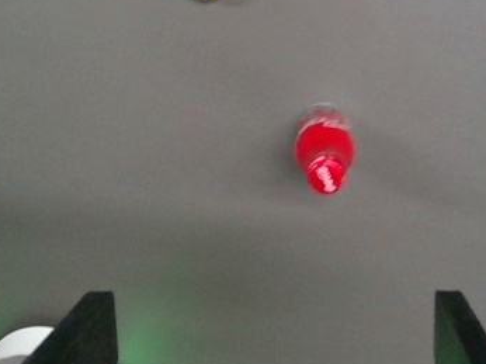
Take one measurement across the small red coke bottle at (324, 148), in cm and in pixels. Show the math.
Real size ≈ 4.8 cm
Edge pixels: (295, 148), (353, 148)
Apparent size = 353 - 295 = 58 px
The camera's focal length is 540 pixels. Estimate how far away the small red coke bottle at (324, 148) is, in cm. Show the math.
Distance from the camera = focal length * real size / apparent size = 540 * 4.8 / 58 = 44.7 cm
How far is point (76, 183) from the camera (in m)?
0.590
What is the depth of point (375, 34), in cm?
55.8
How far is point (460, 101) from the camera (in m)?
0.570
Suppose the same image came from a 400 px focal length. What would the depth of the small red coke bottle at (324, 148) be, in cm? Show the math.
Distance from the camera = focal length * real size / apparent size = 400 * 4.8 / 58 = 33.1 cm
